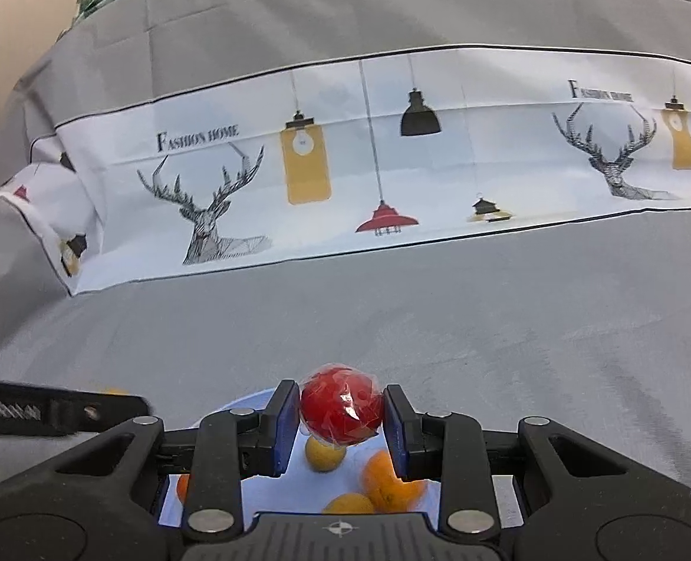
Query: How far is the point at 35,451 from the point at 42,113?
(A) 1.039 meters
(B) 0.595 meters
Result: (B) 0.595 meters
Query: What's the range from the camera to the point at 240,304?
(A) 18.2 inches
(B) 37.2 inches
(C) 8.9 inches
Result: (A) 18.2 inches
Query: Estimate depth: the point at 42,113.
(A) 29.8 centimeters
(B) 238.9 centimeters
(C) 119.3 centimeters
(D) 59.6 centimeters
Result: (D) 59.6 centimeters
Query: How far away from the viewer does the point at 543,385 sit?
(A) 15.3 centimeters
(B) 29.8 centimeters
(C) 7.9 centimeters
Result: (B) 29.8 centimeters
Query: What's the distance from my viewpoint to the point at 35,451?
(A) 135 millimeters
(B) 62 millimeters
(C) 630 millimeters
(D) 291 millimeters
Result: (D) 291 millimeters
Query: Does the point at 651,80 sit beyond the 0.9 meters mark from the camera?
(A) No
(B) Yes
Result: (A) No
